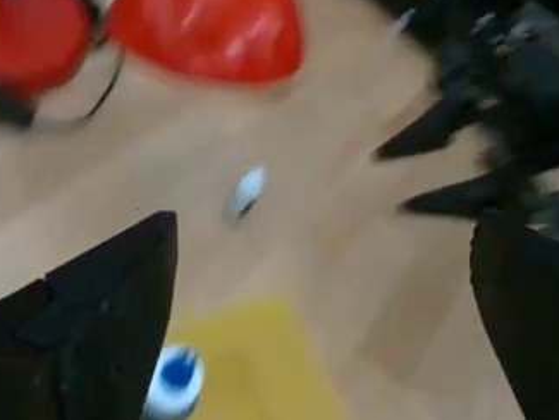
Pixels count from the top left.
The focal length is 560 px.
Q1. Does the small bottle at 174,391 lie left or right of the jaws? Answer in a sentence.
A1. The side of the gripper that the small bottle at 174,391 is on is the left.

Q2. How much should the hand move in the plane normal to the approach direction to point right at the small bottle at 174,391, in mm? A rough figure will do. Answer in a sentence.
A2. The alignment correction needed for the small bottle at 174,391 in the tool frame is 47 mm to the left and 137 mm down.

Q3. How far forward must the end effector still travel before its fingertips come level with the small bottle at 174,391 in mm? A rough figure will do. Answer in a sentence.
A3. The along-axis distance from the fingertips to the small bottle at 174,391 works out to 100 mm.

